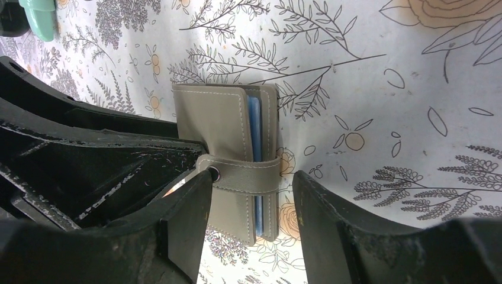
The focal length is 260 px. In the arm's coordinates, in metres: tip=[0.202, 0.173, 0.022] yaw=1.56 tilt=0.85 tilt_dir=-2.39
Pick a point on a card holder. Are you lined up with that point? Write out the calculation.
Card holder: pixel (211, 105)
Spot straight below the gripper: (252, 176)
Error right in the image ≈ -0.028 m
Error up in the image ≈ 0.039 m
Image right, in the arm's axes = (cos(yaw), sin(yaw)) = (cos(1.56), sin(1.56)) = (0.011, 1.000)
Image up, in the arm's axes = (-sin(yaw), cos(yaw)) = (-1.000, 0.011)
Move = error right × image right + error up × image up = -0.028 × (0.011, 1.000) + 0.039 × (-1.000, 0.011) = (-0.039, -0.028) m
New position = tip + move = (0.202, 0.173) + (-0.039, -0.028) = (0.163, 0.145) m
Length of the move = √((-0.039)² + (-0.028)²) = 0.048 m
Lined up (within 0.02 m)? 0.048 ≥ 0.02, so no
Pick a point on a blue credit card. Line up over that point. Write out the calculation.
Blue credit card: pixel (253, 100)
Spot straight below the gripper: (252, 176)
Error right in the image ≈ -0.003 m
Error up in the image ≈ 0.042 m
Image right, in the arm's axes = (cos(yaw), sin(yaw)) = (cos(1.56), sin(1.56)) = (0.011, 1.000)
Image up, in the arm's axes = (-sin(yaw), cos(yaw)) = (-1.000, 0.011)
Move = error right × image right + error up × image up = -0.003 × (0.011, 1.000) + 0.042 × (-1.000, 0.011) = (-0.042, -0.003) m
New position = tip + move = (0.202, 0.173) + (-0.042, -0.003) = (0.160, 0.170) m
Length of the move = √((-0.042)² + (-0.003)²) = 0.042 m
Lined up before the move (within 0.02 m)? 0.042 ≥ 0.02, so no
